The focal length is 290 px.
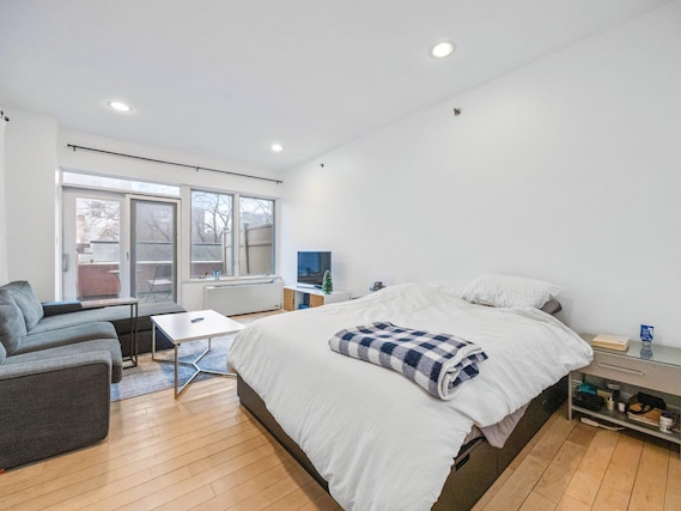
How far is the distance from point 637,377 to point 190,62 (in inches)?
156

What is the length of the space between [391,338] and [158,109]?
141 inches

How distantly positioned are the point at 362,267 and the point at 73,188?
4100 mm

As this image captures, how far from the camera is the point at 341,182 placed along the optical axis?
4492 mm

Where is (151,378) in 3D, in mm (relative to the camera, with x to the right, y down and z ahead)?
(-1721, 1121, 2636)

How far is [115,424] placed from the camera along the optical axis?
197 cm

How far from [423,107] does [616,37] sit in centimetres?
160

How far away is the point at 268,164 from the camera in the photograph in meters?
5.41

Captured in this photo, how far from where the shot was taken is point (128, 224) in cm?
431

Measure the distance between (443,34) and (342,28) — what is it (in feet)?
2.45

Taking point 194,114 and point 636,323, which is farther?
point 194,114

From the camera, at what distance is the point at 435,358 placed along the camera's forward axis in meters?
1.17

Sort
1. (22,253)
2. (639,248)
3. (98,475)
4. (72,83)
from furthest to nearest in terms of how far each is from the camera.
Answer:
(22,253)
(72,83)
(639,248)
(98,475)

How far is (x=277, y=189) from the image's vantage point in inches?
228

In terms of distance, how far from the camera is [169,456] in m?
1.67

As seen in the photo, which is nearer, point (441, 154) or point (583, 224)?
point (583, 224)

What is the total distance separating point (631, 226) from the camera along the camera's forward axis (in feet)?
6.76

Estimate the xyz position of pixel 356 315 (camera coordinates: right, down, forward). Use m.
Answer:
(0.12, 0.46, 2.24)

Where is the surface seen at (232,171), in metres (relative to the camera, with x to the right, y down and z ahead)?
(-1.93, -1.50, 5.18)

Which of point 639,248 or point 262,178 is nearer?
point 639,248

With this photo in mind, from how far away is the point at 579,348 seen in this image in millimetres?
1879

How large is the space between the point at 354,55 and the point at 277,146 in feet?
7.76

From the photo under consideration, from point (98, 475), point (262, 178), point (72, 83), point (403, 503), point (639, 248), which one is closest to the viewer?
point (403, 503)
